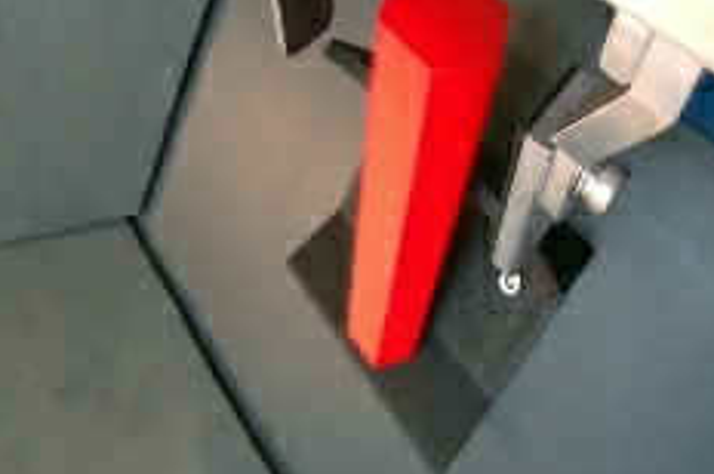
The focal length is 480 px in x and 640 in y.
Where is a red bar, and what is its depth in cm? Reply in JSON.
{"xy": [441, 32], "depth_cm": 13.4}
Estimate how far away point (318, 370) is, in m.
0.314
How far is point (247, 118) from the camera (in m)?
0.332
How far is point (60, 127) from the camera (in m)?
0.364
